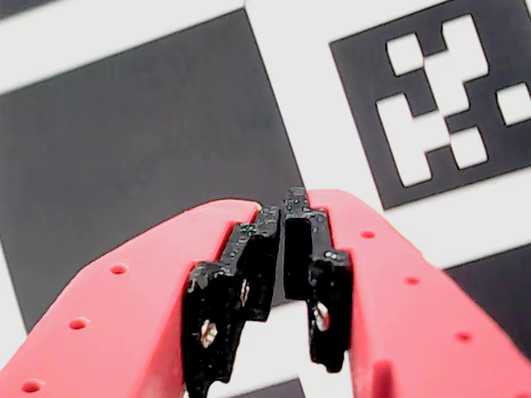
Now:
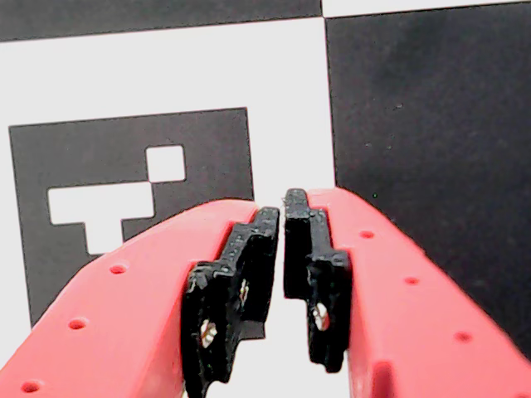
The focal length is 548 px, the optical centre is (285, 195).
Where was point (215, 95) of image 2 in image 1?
[291, 369]
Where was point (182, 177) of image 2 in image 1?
out of view
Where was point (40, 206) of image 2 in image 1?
out of view
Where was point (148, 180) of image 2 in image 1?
out of view
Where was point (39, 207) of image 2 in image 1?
out of view
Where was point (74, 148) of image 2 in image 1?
out of view
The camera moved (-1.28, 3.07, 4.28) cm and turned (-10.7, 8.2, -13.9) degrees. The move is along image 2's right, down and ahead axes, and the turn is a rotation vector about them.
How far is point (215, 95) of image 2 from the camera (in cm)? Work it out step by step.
Same point in image 1: (291, 369)
Lens distortion: small
With the camera's turn undone = (291, 369) rotated by (10.7, -8.2, 13.9) degrees = (185, 251)
Parallax in y = 251 − 95 = 156 px
Pixels from centre = 251 − 195 = 56 px
Depth = (focal length × move down − pixels from centre × move ahead) / parallax = (548 × 3.07 − 56 × 4.28) / 156 = (1682.36 − 239.68) / 156 = 1442.68 / 156 = 9.2 cm
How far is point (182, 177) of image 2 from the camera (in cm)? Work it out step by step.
Same point in image 1: out of view, so can't triangulate
Depth ≈ 9.2 cm
